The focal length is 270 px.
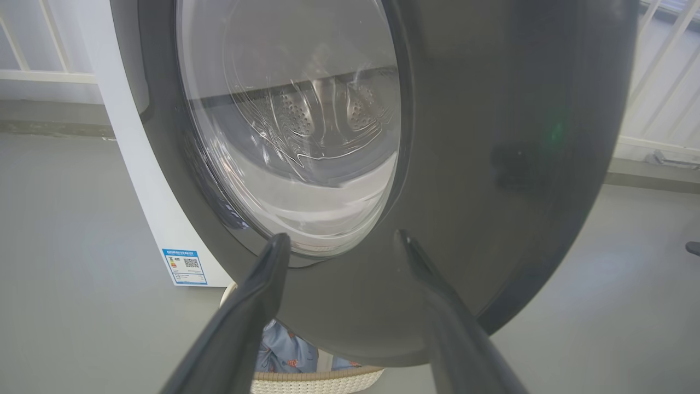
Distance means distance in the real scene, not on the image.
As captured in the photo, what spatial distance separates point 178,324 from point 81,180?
2.233 ft

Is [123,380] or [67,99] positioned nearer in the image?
[123,380]

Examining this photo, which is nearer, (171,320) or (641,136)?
(171,320)

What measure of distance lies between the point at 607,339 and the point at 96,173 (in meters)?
1.51

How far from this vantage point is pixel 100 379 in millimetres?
417

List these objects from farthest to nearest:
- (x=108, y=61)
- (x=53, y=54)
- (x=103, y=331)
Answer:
(x=53, y=54), (x=103, y=331), (x=108, y=61)

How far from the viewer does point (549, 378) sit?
51.2 cm

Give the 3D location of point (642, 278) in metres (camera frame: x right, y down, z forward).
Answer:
(0.882, 0.264, 0.772)

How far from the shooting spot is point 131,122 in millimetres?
371

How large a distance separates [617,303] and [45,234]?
4.856 feet

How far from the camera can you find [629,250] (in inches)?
34.59

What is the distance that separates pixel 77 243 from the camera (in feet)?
2.08

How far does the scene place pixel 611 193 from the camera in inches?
48.48

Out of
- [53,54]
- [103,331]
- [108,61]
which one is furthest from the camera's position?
[53,54]

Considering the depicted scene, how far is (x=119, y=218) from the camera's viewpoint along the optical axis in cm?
72.1

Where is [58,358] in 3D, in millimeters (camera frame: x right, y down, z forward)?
(-492, 285, 428)

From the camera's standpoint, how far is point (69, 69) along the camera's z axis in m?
1.00

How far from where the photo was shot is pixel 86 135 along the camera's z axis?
105.9 centimetres

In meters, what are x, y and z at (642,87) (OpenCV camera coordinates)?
(1.260, -0.443, 1.098)

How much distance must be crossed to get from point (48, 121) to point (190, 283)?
107.1 cm

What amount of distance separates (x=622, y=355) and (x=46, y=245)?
52.97 inches

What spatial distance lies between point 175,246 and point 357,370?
1.265ft

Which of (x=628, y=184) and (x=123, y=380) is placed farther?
(x=628, y=184)
